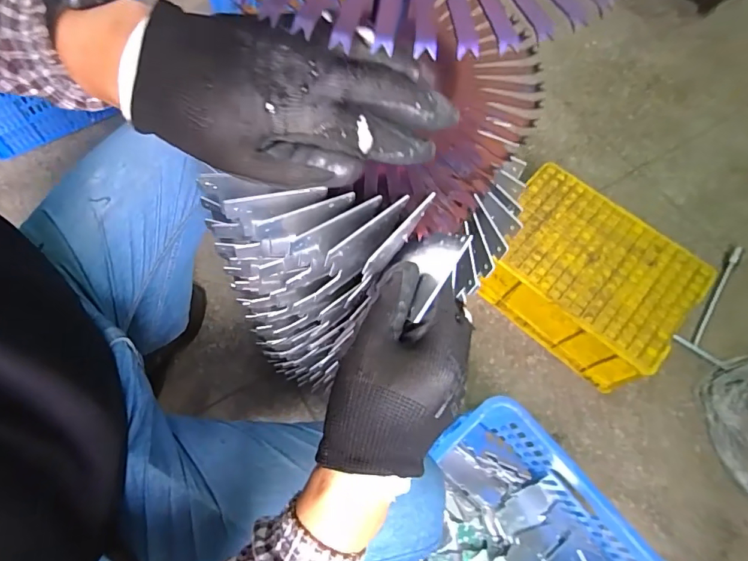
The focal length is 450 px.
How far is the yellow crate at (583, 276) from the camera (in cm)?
91.3
